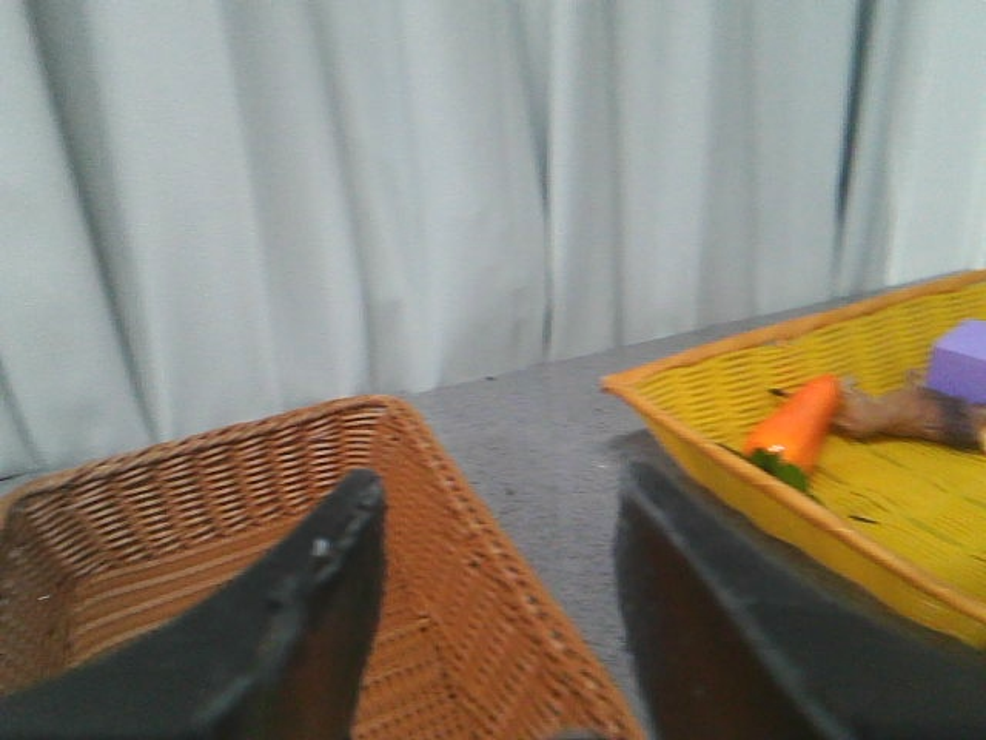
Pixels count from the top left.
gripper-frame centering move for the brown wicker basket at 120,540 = 0.22 meters to the left, then 0.20 meters down
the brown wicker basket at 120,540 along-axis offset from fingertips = 0.29 meters
